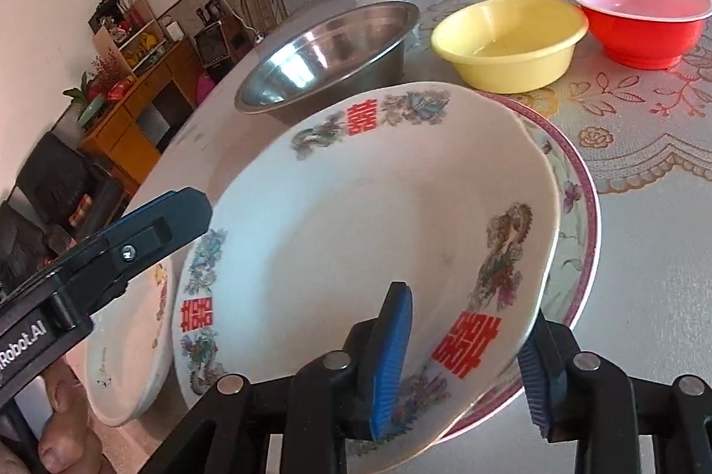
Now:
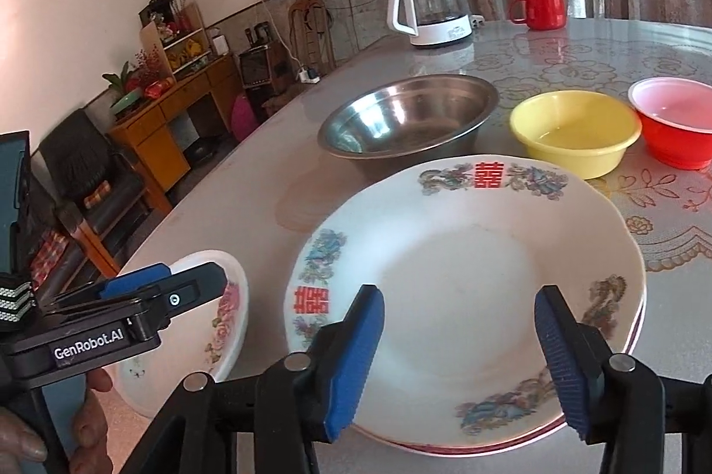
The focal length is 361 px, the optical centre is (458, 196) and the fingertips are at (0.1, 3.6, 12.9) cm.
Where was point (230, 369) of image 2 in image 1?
[160, 386]
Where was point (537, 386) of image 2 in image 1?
[445, 365]
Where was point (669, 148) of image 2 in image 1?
[627, 46]
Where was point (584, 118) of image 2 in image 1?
[523, 24]
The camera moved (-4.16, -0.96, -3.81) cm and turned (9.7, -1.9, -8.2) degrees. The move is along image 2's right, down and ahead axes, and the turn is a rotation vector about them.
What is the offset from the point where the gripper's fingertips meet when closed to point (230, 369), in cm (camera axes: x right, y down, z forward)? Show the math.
Match in image 1: (160, 386)
Lens distortion: too large to triangulate
Depth ≈ 16.9 cm
Right of the camera ≈ -14.0 cm
Down from the camera ≈ 10.6 cm
From the fingertips = (right, down, depth) - fingertips = (-14.0, 10.6, 16.9) - (0.1, 3.6, 12.9) = (-14.1, 7.0, 4.0) cm
Between the fingers? no
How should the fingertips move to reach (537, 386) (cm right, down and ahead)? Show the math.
Match in image 1: (445, 365)
Lens distortion: too large to triangulate
Depth ≈ 13.4 cm
Right of the camera ≈ 3.4 cm
Down from the camera ≈ 8.0 cm
From the fingertips = (right, down, depth) - fingertips = (3.4, 8.0, 13.4) - (0.1, 3.6, 12.9) = (3.3, 4.4, 0.5) cm
Between the fingers? no
